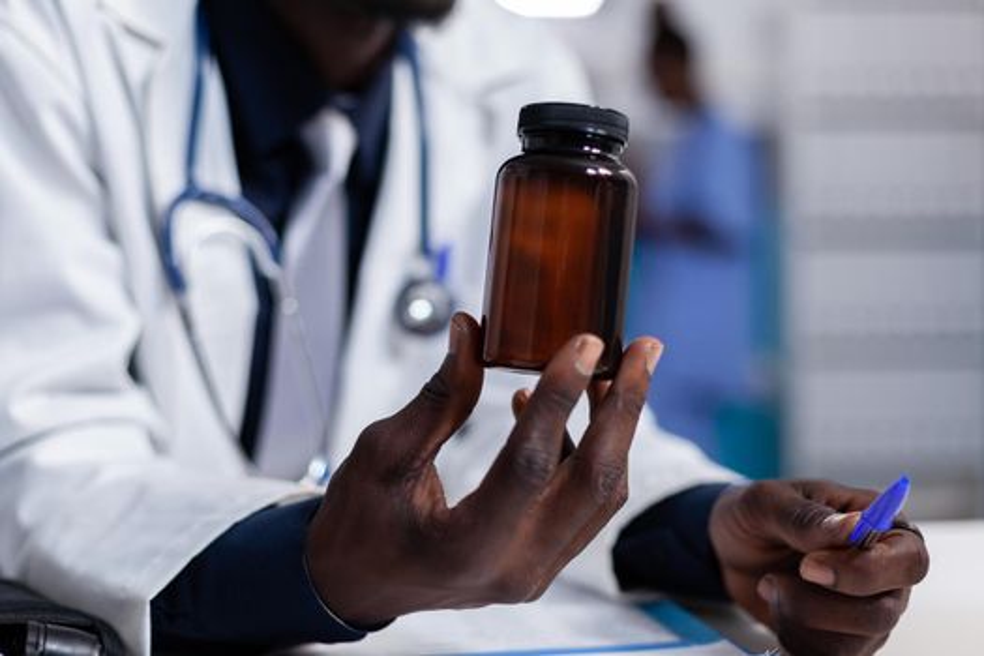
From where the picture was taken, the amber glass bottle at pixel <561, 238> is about 29.1 in away.
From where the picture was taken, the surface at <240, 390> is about 45.7 in away.
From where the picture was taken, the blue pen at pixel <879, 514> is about 32.5 in away.
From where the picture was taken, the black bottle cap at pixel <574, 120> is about 29.1 in away.
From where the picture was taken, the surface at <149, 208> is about 43.5 in away.
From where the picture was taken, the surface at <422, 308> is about 47.3 in away.
